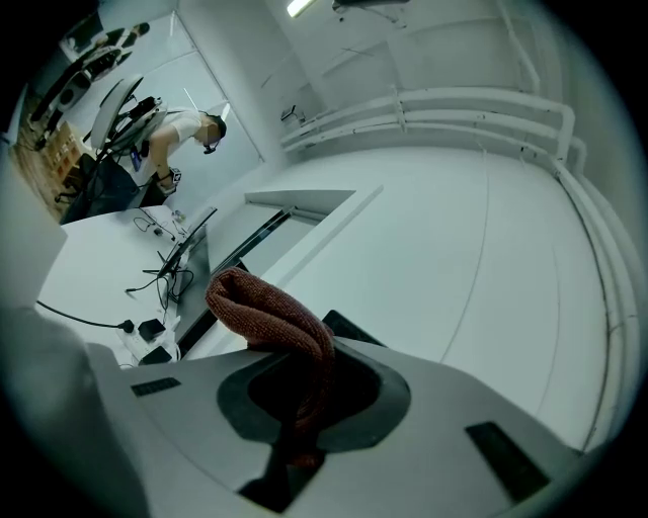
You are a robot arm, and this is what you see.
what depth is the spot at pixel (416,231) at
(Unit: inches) 17.6 in
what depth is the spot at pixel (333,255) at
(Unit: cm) 51.9 cm
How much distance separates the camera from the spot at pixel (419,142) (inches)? 41.8 in
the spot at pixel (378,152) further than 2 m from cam No
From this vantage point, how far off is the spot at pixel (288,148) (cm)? 227.3 cm
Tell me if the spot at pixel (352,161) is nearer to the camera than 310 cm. Yes
